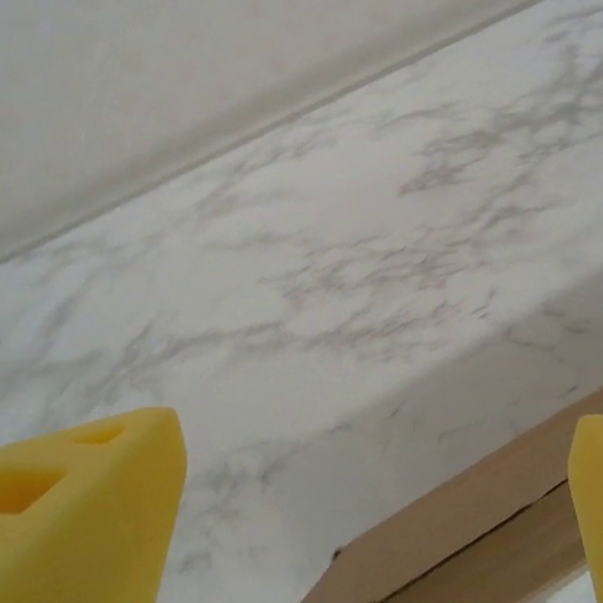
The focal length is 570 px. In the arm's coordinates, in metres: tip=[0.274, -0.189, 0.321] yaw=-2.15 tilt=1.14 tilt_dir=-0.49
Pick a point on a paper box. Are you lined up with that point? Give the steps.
Paper box: at (538, 467)
Going straight down, the gripper lands at: (448, 558)
Error right in the image: about 0.035 m
Error up in the image: about 0.030 m
Image right, in the arm's axes = (cos(yaw), sin(yaw)) = (cos(-2.15), sin(-2.15)) = (-0.547, -0.837)
Image up, in the arm's axes = (-sin(yaw), cos(yaw)) = (0.837, -0.547)
Move = error right * image right + error up * image up = 0.035 * (-0.547, -0.837) + 0.030 * (0.837, -0.547) = (0.006, -0.046) m
Goal = tip + move = (0.274, -0.189) + (0.006, -0.046) = (0.280, -0.235) m
Distance to move = sqrt(0.006^2 + (-0.046)^2) = 0.046 m
Lined up (within 0.02 m)? 0.046 >= 0.02, so no
